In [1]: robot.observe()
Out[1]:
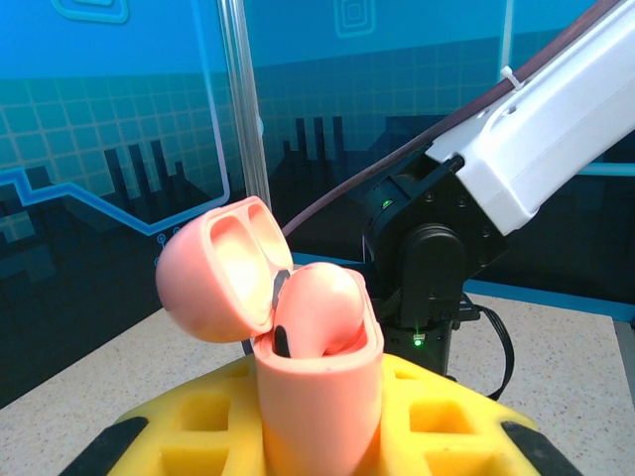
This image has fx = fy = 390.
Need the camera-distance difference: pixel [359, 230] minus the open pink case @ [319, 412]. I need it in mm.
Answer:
approx. 760 mm
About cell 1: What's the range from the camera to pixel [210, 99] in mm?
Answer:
approx. 766 mm
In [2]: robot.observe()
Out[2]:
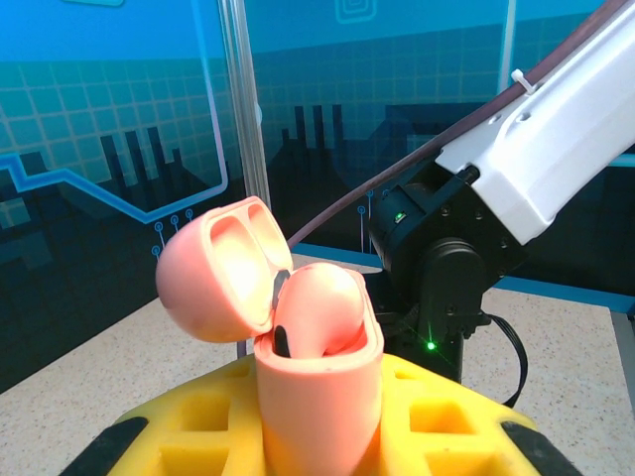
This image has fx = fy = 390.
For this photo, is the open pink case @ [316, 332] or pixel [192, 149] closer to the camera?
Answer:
the open pink case @ [316, 332]
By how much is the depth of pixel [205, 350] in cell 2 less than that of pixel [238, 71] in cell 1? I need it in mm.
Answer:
231 mm
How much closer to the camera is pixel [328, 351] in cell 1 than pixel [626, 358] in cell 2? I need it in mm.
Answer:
420 mm
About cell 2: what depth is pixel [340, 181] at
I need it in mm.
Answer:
approx. 796 mm
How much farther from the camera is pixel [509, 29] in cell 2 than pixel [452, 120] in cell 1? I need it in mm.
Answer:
331 mm
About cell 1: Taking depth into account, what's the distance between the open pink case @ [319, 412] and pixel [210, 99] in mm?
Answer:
approx. 800 mm
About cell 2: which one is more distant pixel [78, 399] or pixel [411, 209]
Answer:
pixel [78, 399]
